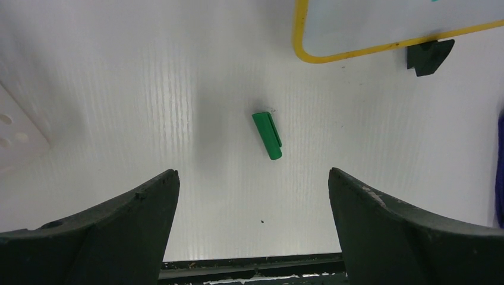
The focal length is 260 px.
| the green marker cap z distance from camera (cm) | 20 |
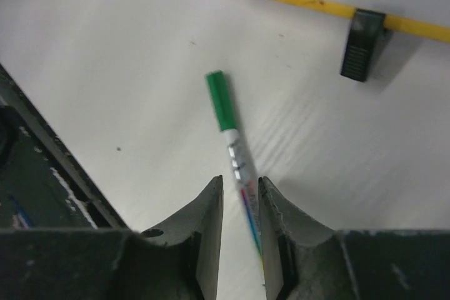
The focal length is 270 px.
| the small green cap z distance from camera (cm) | 18 |
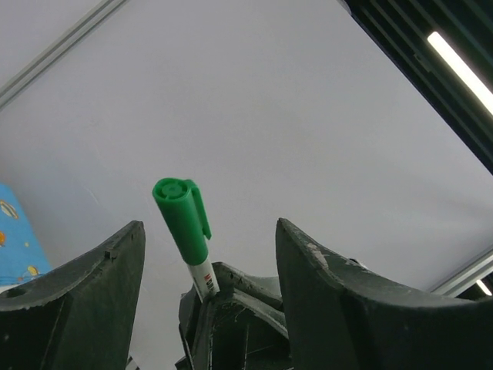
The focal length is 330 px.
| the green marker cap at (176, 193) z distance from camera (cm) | 10 |
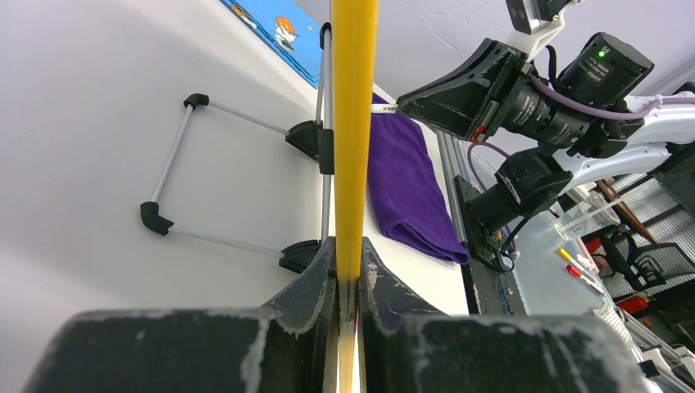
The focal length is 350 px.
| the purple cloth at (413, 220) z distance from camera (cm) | 42 |
